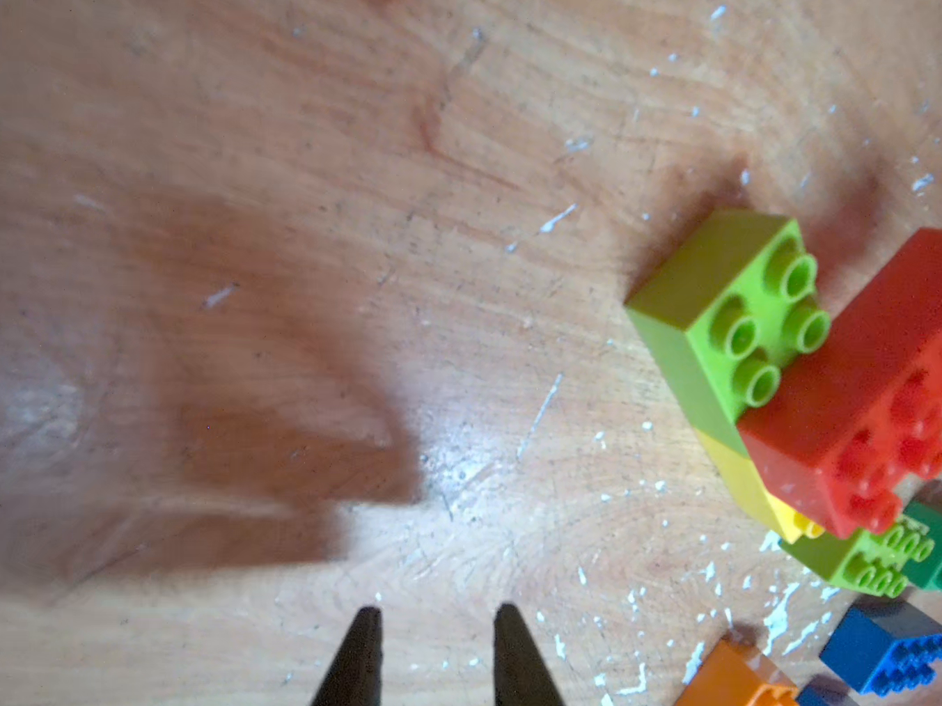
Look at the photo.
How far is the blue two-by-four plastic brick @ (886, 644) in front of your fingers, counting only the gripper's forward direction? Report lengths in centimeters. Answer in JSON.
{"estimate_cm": 7.5}
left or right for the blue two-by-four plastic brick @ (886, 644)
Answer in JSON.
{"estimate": "right"}
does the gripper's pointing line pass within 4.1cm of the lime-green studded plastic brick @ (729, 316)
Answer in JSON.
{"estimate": false}
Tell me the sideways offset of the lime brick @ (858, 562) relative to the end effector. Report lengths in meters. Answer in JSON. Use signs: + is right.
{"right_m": 0.148}
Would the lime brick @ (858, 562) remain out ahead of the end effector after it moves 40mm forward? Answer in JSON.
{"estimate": true}
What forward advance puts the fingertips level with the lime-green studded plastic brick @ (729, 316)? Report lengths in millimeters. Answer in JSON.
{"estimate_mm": 29}
